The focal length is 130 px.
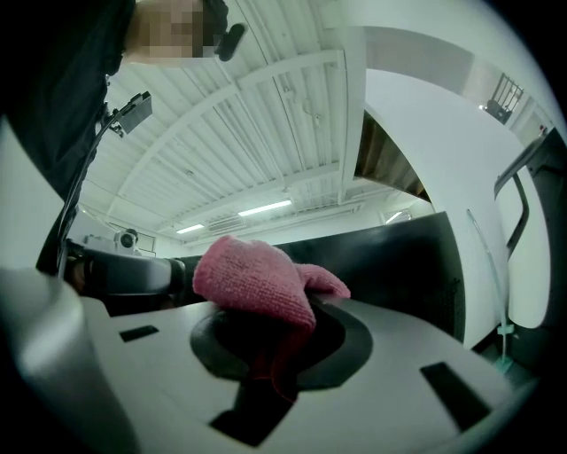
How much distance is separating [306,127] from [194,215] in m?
3.110

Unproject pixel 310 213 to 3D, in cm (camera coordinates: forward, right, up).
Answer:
(349.4, 79.3, 25.9)

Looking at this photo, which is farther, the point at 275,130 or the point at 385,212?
the point at 385,212

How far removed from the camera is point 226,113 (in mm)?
1269

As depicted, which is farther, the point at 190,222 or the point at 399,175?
the point at 190,222

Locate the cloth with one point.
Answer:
(258,280)

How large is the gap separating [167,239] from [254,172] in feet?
13.668

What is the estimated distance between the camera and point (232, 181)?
2.420 metres

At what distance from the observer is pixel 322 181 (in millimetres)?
2657

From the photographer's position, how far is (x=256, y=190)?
260.6 centimetres

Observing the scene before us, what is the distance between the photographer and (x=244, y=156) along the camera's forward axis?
6.350ft

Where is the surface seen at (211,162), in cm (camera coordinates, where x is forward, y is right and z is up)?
(192.5, -112.6, 97.9)

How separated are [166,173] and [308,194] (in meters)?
2.972

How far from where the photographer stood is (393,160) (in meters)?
1.654

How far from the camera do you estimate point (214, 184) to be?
95.78 inches

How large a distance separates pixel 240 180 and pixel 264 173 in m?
0.488

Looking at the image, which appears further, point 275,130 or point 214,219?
point 214,219

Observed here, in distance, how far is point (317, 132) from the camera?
164.3 centimetres
